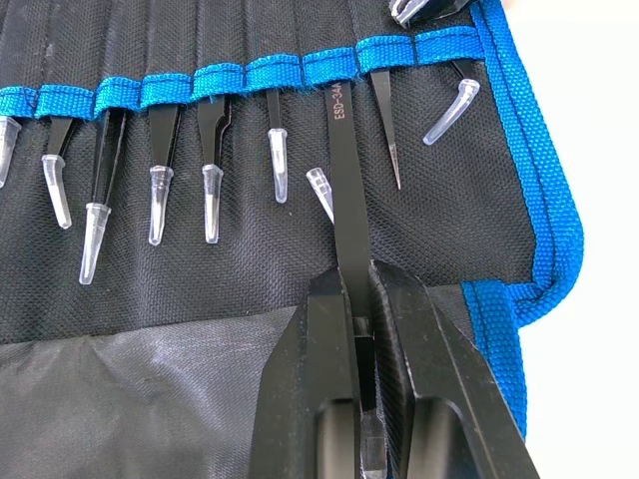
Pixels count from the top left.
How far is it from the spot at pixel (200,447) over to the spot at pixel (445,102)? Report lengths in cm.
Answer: 12 centimeters
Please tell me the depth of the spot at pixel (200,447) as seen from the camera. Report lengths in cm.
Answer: 10 centimeters
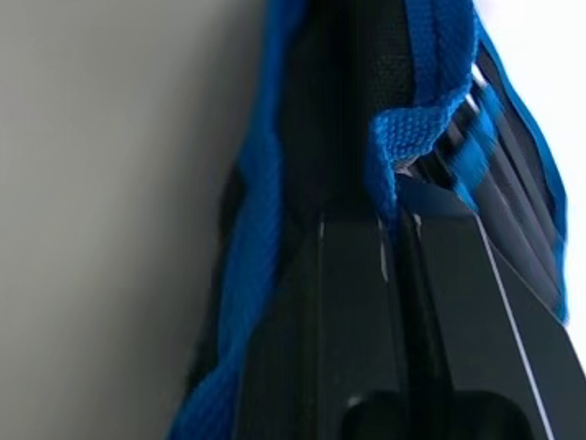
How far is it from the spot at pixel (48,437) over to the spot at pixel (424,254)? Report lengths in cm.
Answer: 7 centimeters
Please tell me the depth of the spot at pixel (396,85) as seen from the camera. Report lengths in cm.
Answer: 11 centimeters
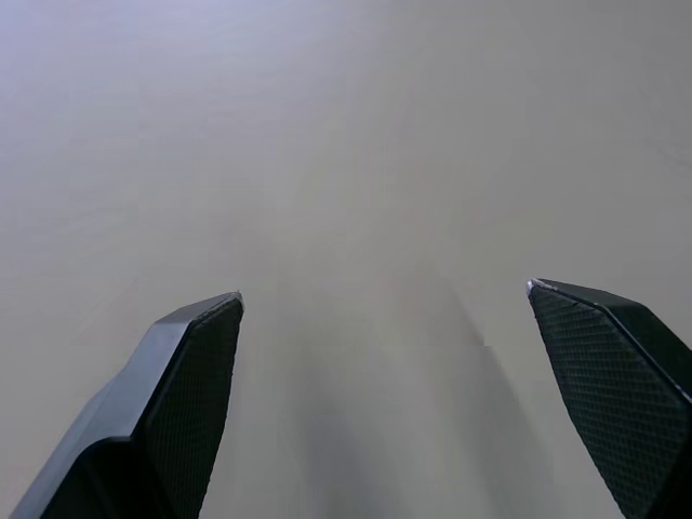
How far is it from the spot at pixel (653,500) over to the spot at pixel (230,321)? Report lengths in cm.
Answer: 8 centimeters
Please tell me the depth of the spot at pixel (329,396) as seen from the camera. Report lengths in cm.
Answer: 12 centimeters
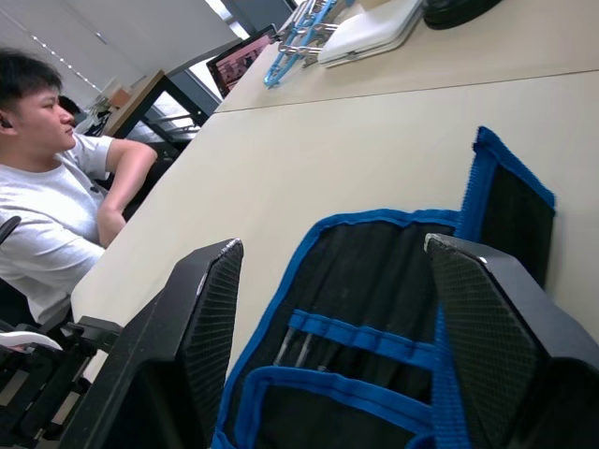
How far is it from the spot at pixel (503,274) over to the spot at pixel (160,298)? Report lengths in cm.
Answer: 7 centimeters
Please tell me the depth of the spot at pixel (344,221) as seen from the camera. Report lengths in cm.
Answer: 25 centimeters
